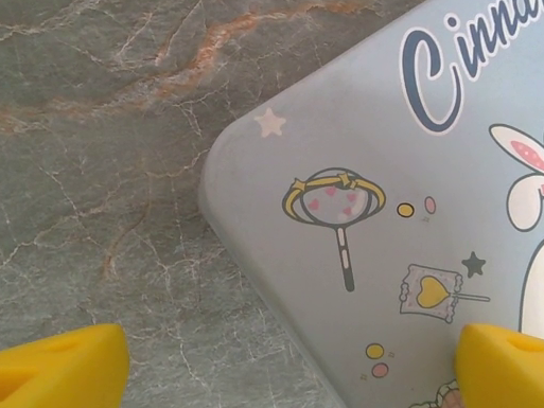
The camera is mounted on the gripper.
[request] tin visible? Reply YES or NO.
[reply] YES.
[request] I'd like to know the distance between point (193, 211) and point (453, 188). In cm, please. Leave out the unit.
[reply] 9.3
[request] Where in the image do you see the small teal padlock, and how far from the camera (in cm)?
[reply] Not found.
